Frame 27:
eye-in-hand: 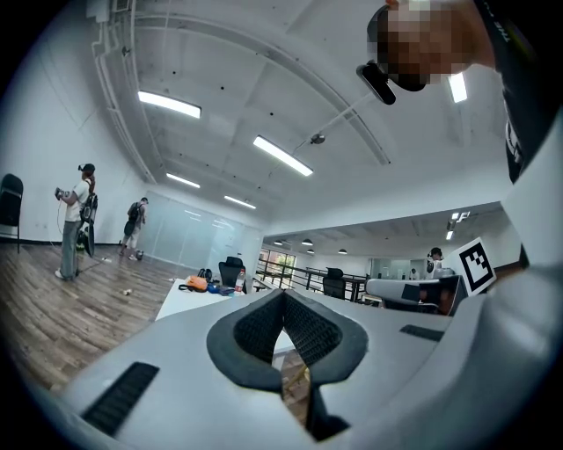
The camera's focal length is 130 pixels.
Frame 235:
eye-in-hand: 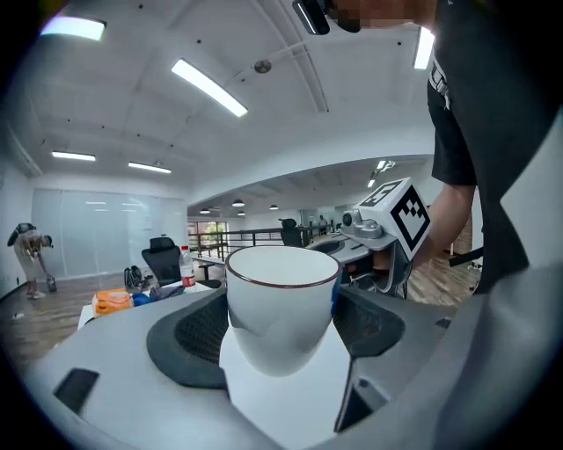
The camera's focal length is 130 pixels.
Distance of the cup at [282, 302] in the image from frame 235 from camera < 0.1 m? Yes
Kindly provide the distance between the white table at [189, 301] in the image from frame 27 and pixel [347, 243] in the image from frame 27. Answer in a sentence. In the real scene, the white table at [189, 301] in the image from frame 27 and pixel [347, 243] in the image from frame 27 are separated by 5.98 m, point to point.
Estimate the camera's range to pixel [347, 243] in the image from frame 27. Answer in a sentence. Pixel [347, 243] in the image from frame 27 sits 5.55 m from the camera.
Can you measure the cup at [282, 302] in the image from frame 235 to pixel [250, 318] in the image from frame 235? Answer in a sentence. In the real scene, the cup at [282, 302] in the image from frame 235 and pixel [250, 318] in the image from frame 235 are separated by 0.02 m, point to point.
